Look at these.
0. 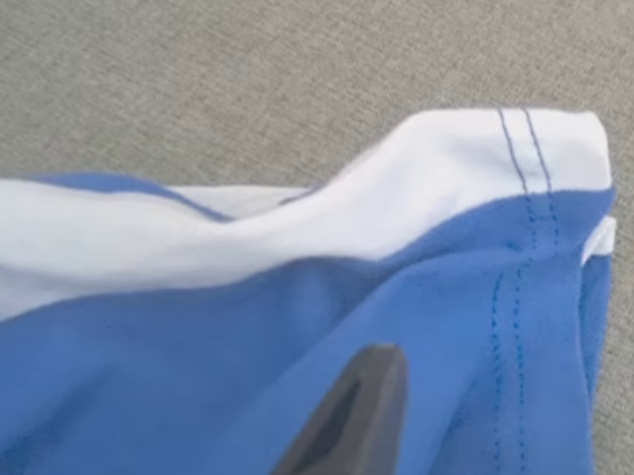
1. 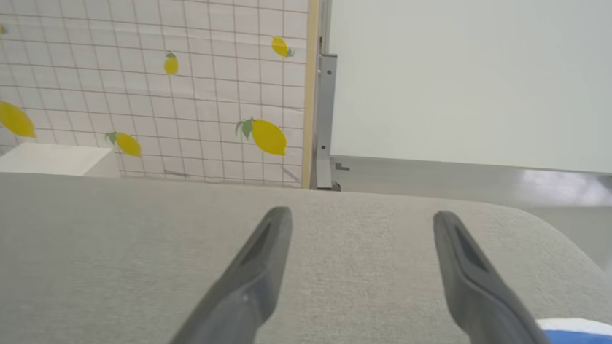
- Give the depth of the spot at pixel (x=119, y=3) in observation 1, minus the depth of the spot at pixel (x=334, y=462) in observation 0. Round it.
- 0.68 m
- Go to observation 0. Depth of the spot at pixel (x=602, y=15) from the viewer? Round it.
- 0.22 m
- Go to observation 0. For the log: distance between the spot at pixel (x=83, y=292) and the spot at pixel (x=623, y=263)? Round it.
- 0.11 m
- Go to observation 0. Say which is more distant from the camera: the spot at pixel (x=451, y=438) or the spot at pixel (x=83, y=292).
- the spot at pixel (x=83, y=292)
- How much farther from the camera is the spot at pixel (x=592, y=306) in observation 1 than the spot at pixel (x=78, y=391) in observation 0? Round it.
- 0.10 m
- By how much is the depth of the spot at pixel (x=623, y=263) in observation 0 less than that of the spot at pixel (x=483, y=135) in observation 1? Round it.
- 0.86 m
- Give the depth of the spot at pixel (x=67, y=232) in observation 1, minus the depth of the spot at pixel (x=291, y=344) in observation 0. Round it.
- 0.16 m
